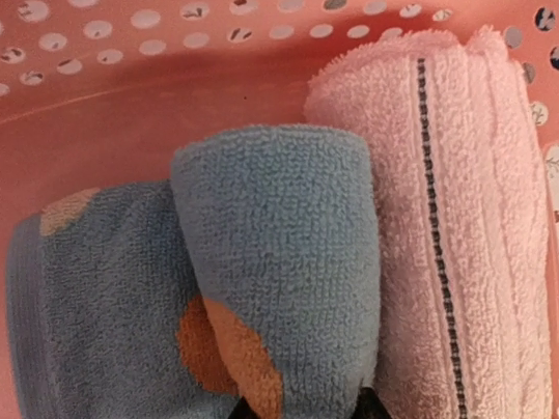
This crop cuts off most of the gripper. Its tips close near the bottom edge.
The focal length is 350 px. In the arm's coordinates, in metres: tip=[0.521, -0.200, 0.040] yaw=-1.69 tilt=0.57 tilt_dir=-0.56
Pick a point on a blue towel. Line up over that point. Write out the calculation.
Blue towel: pixel (274, 201)
Spot straight below the gripper: (310, 402)
Error right in the image ≈ -0.014 m
Error up in the image ≈ 0.055 m
Image right, in the arm's axes = (cos(yaw), sin(yaw)) = (cos(-1.69), sin(-1.69)) = (-0.119, -0.993)
Image up, in the arm's axes = (-sin(yaw), cos(yaw)) = (0.993, -0.119)
Move = error right × image right + error up × image up = -0.014 × (-0.119, -0.993) + 0.055 × (0.993, -0.119) = (0.056, 0.007) m
Target = tip + move = (0.521, -0.200) + (0.056, 0.007) = (0.577, -0.193) m
Distance to move = √(0.056² + 0.007²) = 0.056 m
Lined up before moving (within 0.02 m)? 0.056 ≥ 0.02, so no
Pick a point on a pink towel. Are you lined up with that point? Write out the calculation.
Pink towel: pixel (438, 106)
Spot straight below the gripper: (310, 402)
Error right in the image ≈ 0.029 m
Error up in the image ≈ 0.081 m
Image right, in the arm's axes = (cos(yaw), sin(yaw)) = (cos(-1.69), sin(-1.69)) = (-0.119, -0.993)
Image up, in the arm's axes = (-sin(yaw), cos(yaw)) = (0.993, -0.119)
Move = error right × image right + error up × image up = 0.029 × (-0.119, -0.993) + 0.081 × (0.993, -0.119) = (0.077, -0.038) m
Target = tip + move = (0.521, -0.200) + (0.077, -0.038) = (0.598, -0.238) m
Distance to move = √(0.077² + (-0.038)²) = 0.086 m
Lined up (within 0.02 m)? 0.086 ≥ 0.02, so no
